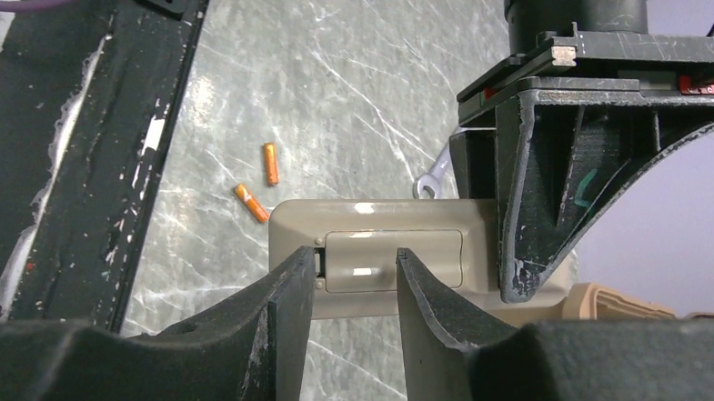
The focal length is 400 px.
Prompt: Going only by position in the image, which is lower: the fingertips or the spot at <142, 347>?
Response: The spot at <142, 347>.

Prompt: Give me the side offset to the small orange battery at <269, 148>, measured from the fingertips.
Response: Left by 0.097 m.

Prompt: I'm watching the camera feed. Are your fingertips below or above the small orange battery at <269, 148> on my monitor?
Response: Below.

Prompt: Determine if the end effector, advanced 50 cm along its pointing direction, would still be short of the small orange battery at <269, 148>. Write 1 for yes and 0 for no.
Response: 0

